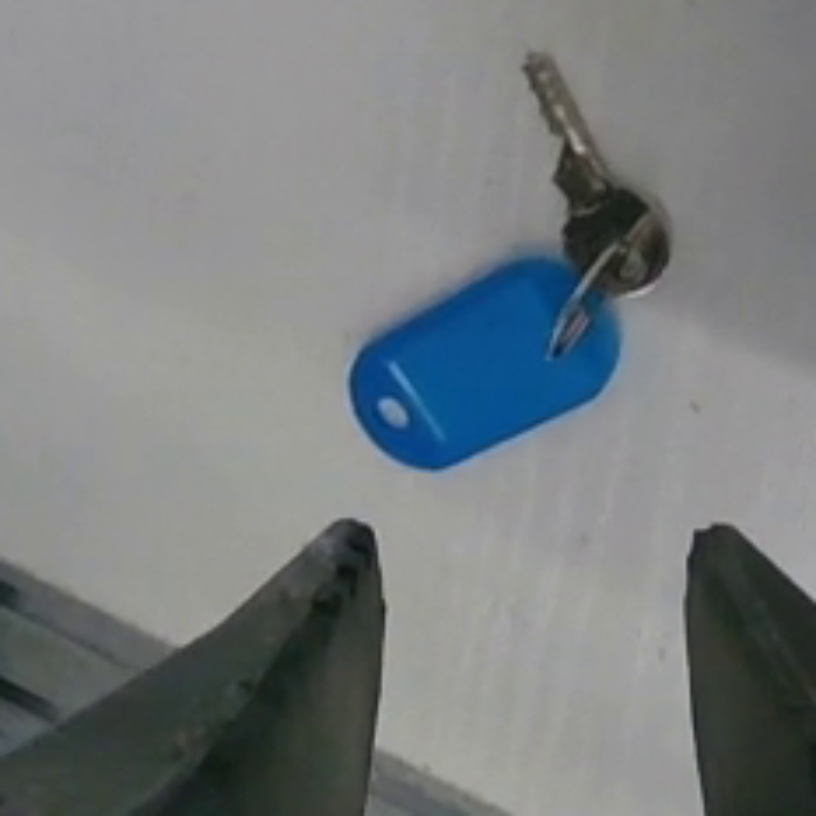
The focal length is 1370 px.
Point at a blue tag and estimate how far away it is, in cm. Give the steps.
Pixel: (460, 379)
Endpoints: (450, 296), (519, 434)
Size in the image = sqrt((519 - 450)**2 + (434 - 296)**2) = 154 px
Physical size ~ 2.2 cm
Distance from the camera = focal length * physical size / size in the image = 1370 * 2.2 / 154 = 19.6 cm
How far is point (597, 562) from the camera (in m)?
0.204
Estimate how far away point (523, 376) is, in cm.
19.0
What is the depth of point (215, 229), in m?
0.208
